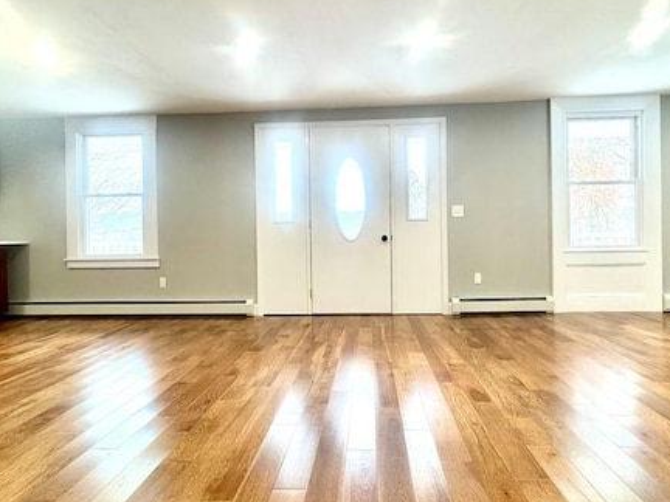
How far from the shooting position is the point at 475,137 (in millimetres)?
4542

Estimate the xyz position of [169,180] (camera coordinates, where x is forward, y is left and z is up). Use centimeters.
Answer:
(481, 193, 84)

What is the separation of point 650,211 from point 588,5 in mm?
2911

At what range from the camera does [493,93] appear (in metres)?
4.18

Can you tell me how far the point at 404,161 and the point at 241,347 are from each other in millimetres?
2666

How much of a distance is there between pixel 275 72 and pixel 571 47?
2396 millimetres

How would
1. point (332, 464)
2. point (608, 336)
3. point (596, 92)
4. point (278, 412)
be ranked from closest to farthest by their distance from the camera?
1. point (332, 464)
2. point (278, 412)
3. point (608, 336)
4. point (596, 92)

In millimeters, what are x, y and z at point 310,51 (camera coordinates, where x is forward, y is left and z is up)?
(3060, 179, 1536)

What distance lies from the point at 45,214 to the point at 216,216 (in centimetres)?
208

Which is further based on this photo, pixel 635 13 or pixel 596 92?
pixel 596 92

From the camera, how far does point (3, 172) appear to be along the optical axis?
4960 mm

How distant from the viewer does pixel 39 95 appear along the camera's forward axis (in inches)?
160

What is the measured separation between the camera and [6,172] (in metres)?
4.97

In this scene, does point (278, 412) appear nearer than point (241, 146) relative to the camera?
Yes

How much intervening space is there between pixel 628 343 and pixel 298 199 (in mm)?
3417

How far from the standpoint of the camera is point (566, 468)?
1.53m

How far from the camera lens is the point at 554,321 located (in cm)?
410

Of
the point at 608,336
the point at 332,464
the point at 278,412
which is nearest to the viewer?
the point at 332,464

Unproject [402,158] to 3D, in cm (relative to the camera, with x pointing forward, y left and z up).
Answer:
(457, -78, 106)

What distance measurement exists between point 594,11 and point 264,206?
11.4ft

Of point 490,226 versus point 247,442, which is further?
point 490,226

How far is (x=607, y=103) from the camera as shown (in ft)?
14.3

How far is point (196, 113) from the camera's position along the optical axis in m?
4.76
